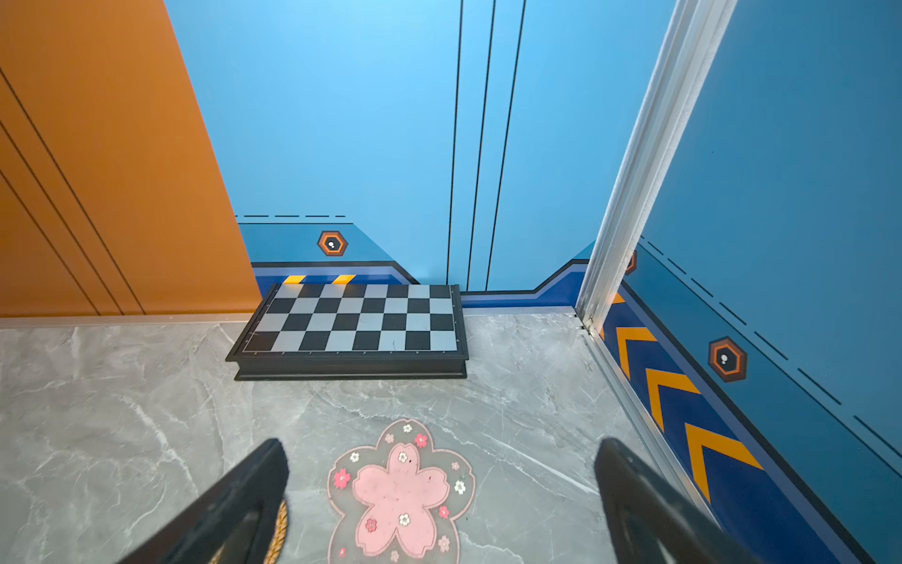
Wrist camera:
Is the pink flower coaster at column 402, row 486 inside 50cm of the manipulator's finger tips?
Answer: Yes.
